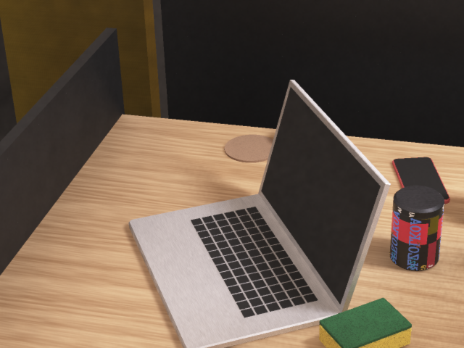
Tell me the distance between the phone at pixel (420, 174) and the can at pixel (416, 228). Roughly is fine. Write numbers in words.
=> Twenty-eight centimetres
Depth estimate for the can at pixel (416, 228), please. Roughly is fine. Write numbers in words.
=> One hundred forty-four centimetres
How much more remote from the camera is the coaster at pixel (249, 148) than the sponge at pixel (366, 328)? Roughly is fine. Write numbers in words.
=> Forty-nine centimetres
Which one is closer to the lens, the phone at pixel (420, 174) or the spot at (405, 333), in this image?
=> The spot at (405, 333)
depth of the spot at (417, 184)
Roughly is fine. Write numbers in words.
=> One hundred sixty-eight centimetres
Depth of the spot at (191, 214) from the viewer? Roughly is fine. Write numbers in words.
=> One hundred sixty-two centimetres
Taking depth into account, what's the distance between the coaster at pixel (249, 148) and the sponge at pixel (366, 328)? Roughly is fine. Write numbers in words.
=> Fifty-seven centimetres
So how far away from us is the spot at (359, 225) in this picture? Roughly is fine. Write numbers in words.
=> One hundred thirty-five centimetres
